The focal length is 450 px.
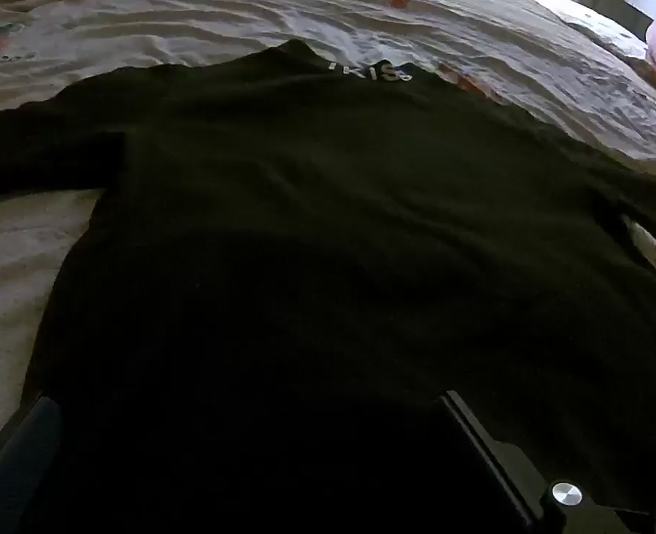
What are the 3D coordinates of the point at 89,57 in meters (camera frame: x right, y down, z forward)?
(-0.224, -0.210, 0.361)

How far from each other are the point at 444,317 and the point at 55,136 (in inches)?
10.27

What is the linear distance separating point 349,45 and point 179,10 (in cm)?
20.7

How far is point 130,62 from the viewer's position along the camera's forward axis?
368mm

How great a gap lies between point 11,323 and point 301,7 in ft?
1.78

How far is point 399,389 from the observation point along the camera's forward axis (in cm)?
17.6

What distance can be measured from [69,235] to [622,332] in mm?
330

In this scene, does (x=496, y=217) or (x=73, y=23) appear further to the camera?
(x=73, y=23)

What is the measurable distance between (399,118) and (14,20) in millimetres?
499

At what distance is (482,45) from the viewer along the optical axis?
576mm

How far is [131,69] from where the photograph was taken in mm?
337

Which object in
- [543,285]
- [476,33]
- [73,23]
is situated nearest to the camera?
[543,285]

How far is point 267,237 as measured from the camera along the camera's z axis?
0.720ft

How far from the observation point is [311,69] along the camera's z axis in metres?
0.39

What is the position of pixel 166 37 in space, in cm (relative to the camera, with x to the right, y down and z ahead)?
(-16.5, -25.1, 41.9)

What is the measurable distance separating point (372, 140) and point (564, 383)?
8.45 inches

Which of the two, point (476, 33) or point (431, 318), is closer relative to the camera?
point (431, 318)

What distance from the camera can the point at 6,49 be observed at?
36.4 centimetres

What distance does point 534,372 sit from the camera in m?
0.20

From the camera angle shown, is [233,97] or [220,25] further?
[220,25]

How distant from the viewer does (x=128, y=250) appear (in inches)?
7.53

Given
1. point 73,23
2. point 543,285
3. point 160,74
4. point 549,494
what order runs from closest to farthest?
point 549,494 → point 543,285 → point 160,74 → point 73,23

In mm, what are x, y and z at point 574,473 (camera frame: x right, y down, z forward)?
(117, 90, 167)
